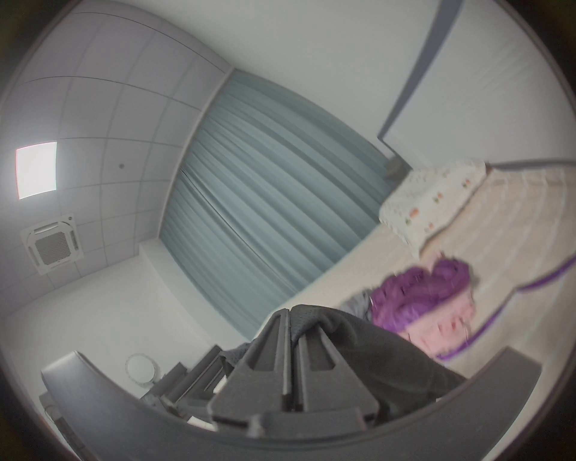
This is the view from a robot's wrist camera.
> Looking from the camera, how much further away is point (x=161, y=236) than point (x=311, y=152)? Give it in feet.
4.1
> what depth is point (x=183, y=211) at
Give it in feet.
7.2
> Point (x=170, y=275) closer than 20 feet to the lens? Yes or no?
yes
